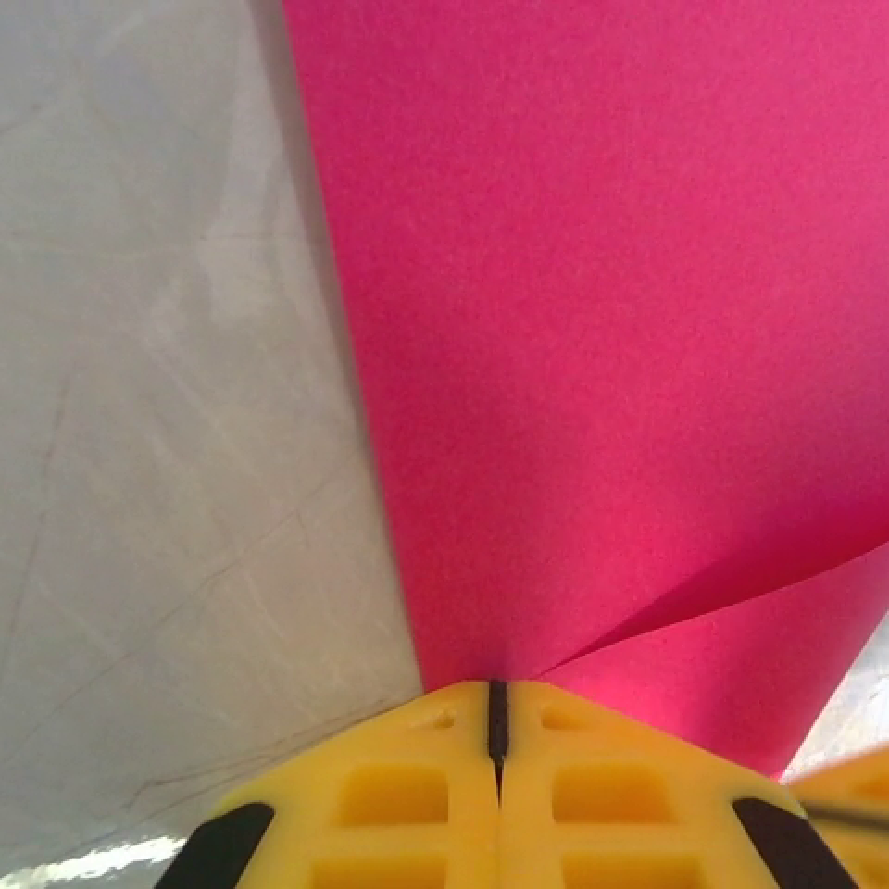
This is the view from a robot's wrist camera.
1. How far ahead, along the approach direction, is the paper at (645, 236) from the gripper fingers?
about 1.3cm
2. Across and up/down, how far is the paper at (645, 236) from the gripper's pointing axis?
right: 1.6cm and up: 5.8cm
